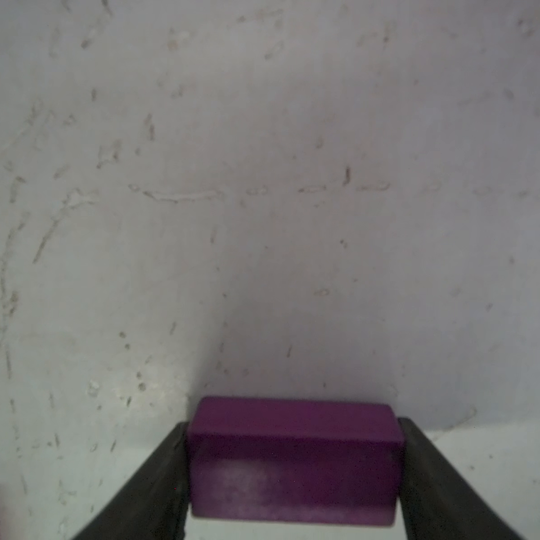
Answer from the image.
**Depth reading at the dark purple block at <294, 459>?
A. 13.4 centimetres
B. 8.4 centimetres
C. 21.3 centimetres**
B.

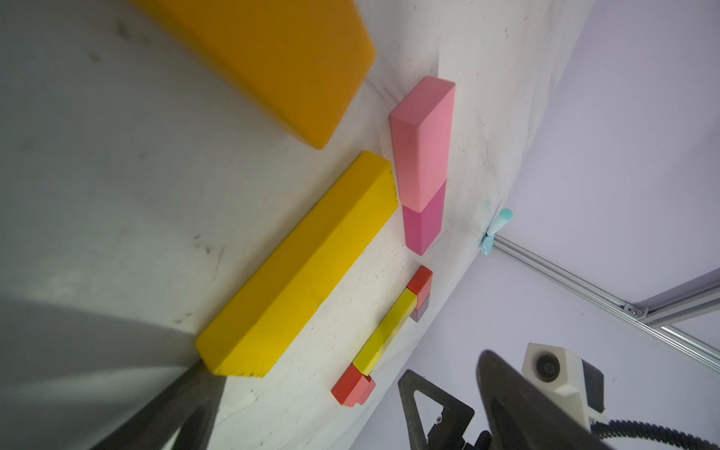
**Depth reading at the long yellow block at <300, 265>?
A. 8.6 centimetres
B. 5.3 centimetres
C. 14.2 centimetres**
A.

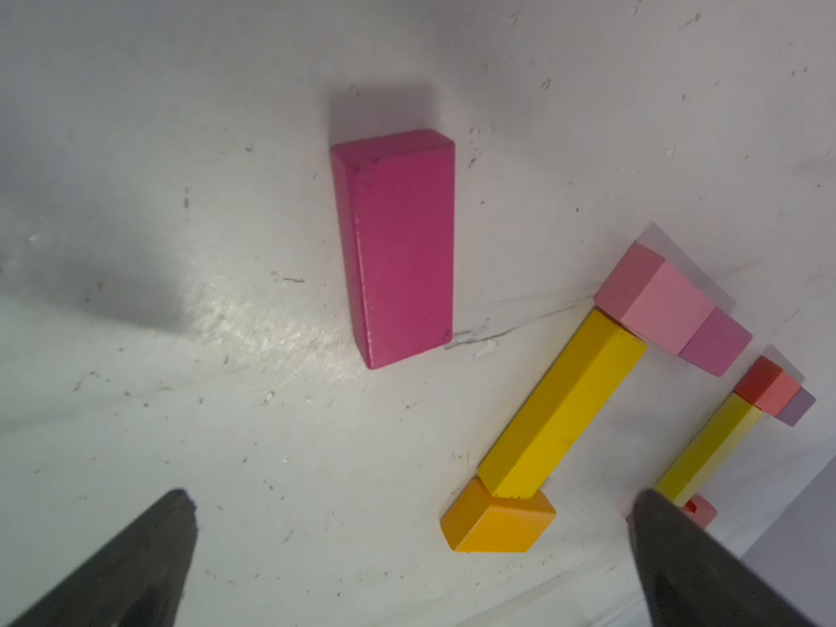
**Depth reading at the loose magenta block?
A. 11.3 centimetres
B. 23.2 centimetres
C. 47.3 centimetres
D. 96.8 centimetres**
A.

